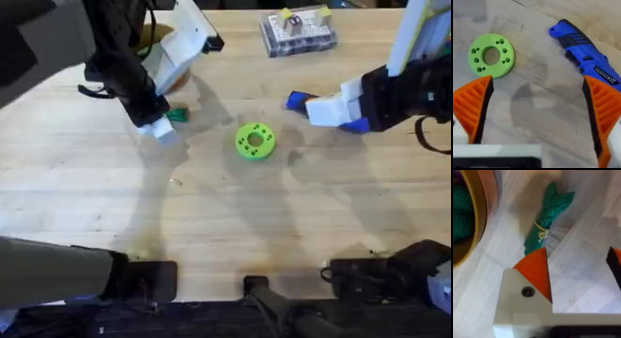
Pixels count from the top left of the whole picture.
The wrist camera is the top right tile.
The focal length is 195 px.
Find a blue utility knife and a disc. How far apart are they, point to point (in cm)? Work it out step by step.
Blue utility knife: at (588, 61), depth ≈ 32.3 cm
Disc: at (491, 56), depth ≈ 38.5 cm
Gap in the image plane ≈ 17.6 cm
Depth gap = 38.5 - 32.3 = 6.2 cm
Total distance = √(gap in the image plane² + depth gap²) = √(17.6² + 6.2²) = 18.7 cm
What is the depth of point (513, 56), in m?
0.372
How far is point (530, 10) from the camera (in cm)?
39.5
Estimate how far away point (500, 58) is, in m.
0.383
